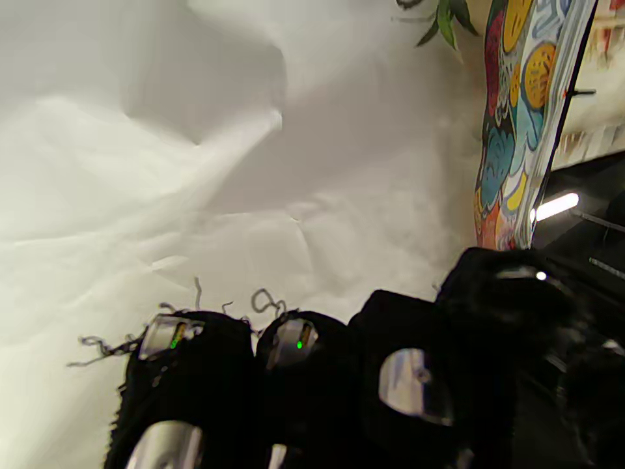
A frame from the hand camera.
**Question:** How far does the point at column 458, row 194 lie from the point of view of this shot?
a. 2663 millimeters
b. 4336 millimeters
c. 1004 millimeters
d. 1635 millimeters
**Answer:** c

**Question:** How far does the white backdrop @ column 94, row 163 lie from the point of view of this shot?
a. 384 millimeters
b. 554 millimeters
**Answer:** b

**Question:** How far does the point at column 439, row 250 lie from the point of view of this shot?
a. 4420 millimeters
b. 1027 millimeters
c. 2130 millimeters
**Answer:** b

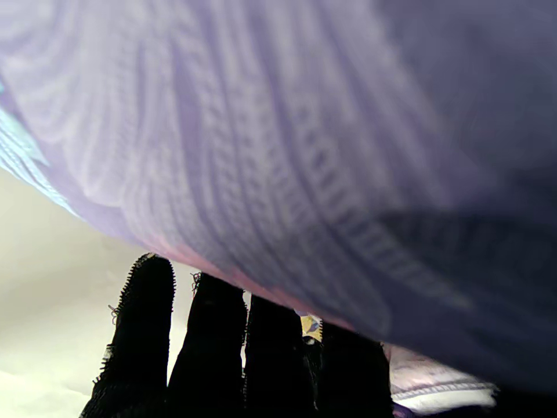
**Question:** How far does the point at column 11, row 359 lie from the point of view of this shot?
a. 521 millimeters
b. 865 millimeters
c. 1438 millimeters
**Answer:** a

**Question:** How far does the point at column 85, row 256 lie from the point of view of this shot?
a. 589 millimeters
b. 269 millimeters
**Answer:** a

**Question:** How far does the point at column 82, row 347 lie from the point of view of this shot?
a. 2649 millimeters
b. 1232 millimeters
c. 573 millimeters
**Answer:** c

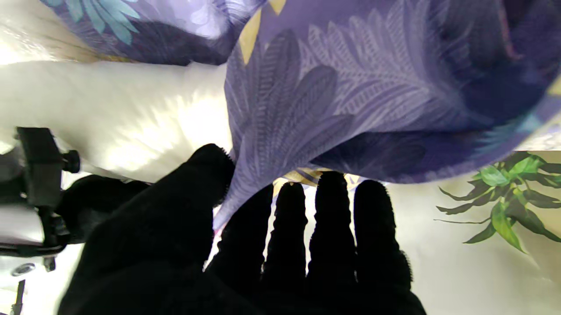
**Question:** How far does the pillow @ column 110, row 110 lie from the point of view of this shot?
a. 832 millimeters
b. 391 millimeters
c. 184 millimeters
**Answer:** c

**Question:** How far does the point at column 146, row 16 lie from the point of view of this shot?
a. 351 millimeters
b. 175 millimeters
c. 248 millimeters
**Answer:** b

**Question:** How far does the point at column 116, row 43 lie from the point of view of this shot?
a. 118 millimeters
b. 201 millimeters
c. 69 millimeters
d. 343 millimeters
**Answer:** b

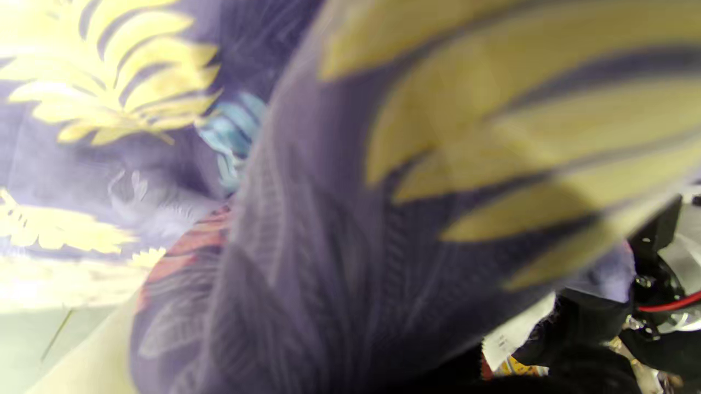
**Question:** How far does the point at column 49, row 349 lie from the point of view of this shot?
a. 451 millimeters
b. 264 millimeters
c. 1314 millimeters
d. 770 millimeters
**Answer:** a

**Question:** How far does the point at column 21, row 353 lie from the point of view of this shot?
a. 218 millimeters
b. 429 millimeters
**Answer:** b

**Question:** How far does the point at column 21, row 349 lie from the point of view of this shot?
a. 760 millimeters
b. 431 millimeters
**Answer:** b

